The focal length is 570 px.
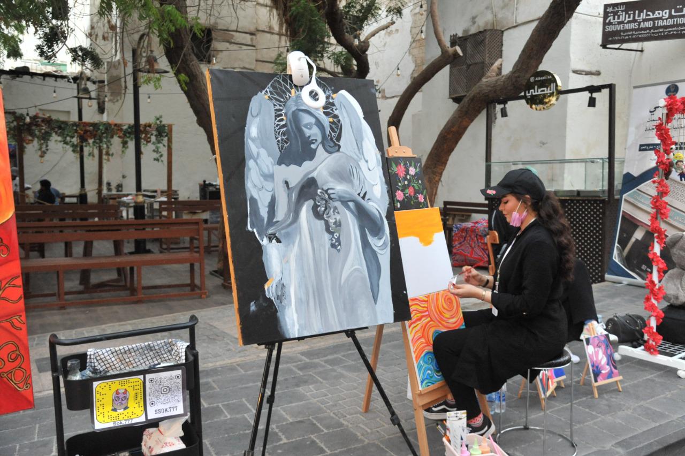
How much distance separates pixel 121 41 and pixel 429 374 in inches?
202

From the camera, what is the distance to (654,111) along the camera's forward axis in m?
7.41

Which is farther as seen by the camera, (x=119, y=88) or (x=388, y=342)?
(x=119, y=88)

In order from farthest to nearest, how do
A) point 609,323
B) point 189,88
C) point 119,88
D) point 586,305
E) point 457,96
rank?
point 119,88
point 457,96
point 189,88
point 609,323
point 586,305

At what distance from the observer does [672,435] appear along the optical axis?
341cm

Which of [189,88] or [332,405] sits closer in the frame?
[332,405]

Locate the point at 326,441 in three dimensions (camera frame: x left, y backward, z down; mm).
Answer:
(95, -3293, 1240)

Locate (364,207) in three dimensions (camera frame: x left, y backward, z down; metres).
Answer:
(-0.11, -2.94, -0.10)

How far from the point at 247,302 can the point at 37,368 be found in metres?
3.05

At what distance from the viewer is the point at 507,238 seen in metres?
4.95

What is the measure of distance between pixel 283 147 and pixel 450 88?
10.5 metres

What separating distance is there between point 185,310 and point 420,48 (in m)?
10.4

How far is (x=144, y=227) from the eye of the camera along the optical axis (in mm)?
7402

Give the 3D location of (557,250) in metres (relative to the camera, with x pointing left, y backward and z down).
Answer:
(-1.11, -2.93, 0.12)

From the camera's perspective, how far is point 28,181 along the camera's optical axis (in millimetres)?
17094

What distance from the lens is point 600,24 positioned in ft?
33.8

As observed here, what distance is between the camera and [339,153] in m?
2.90

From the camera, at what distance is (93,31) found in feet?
27.6

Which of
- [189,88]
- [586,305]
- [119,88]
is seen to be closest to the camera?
[586,305]

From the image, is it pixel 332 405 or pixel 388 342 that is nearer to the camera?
pixel 332 405

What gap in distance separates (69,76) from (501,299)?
17679mm

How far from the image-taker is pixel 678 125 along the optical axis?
617 cm

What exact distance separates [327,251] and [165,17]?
4.43 meters
